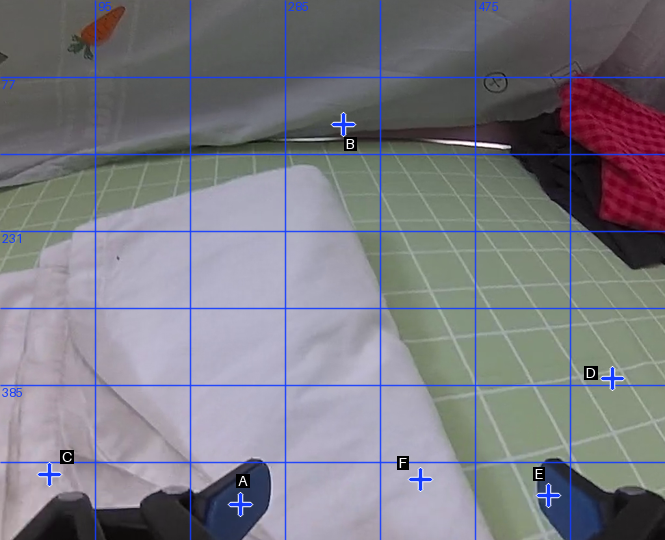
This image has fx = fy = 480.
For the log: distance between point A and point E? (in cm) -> 7.8 cm.
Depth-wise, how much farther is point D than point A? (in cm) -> 16.6 cm.
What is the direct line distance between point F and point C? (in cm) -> 16.9 cm.
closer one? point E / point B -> Point E.
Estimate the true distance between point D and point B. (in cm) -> 36.5 cm.
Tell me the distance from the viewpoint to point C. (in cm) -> 18.2 cm.
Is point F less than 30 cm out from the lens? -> Yep.
